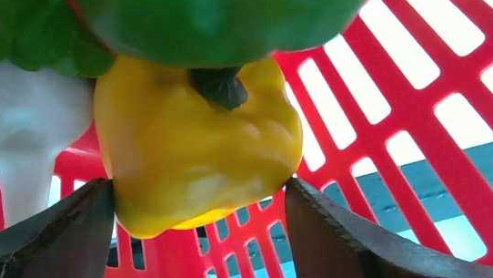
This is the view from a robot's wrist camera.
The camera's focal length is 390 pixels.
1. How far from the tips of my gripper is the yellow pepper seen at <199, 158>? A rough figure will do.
3 cm.
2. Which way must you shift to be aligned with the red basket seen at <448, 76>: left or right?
Right, no doubt.
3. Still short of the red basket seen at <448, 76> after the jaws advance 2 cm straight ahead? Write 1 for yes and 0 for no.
0
